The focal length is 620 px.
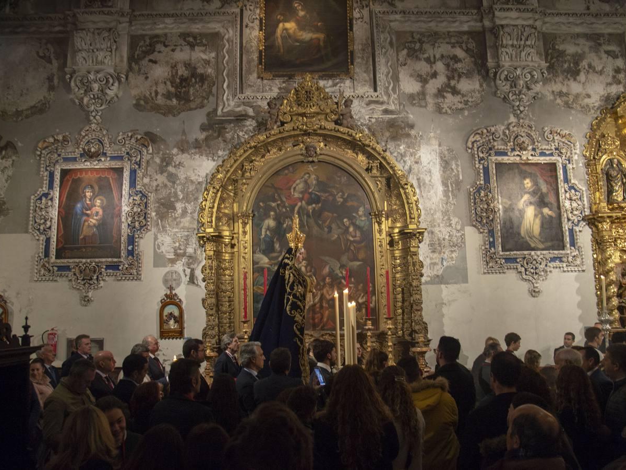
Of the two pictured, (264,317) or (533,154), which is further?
(533,154)

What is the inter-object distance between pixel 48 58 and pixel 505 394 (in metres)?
12.9

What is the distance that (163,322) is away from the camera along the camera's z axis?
12.6 metres

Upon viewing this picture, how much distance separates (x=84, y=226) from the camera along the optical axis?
13.0 metres

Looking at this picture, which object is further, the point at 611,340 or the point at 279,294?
the point at 611,340

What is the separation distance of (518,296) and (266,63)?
24.4ft

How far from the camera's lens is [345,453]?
3750 millimetres

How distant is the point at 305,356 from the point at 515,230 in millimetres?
8251

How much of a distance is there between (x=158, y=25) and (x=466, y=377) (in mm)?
11212

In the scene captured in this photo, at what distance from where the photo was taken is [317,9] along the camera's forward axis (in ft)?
46.5

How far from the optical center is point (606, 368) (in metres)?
5.12

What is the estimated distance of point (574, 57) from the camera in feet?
46.1

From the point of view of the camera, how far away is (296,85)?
13716 mm

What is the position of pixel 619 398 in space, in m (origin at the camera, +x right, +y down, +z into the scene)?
(2.39, 1.27, 4.85)

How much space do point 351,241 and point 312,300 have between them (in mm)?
1459

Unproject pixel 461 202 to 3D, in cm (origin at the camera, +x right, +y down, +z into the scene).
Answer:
(318, -69, 1329)

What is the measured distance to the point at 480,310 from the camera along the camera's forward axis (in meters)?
12.9

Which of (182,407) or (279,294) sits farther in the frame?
(279,294)

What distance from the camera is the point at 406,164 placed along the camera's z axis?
529 inches

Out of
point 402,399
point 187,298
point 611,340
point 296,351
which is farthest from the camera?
point 187,298

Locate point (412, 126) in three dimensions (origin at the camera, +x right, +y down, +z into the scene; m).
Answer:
(2.19, -2.37, 13.60)

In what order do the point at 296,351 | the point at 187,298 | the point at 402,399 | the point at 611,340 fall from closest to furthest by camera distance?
the point at 402,399 < the point at 296,351 < the point at 611,340 < the point at 187,298

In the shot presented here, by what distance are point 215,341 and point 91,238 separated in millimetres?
3498
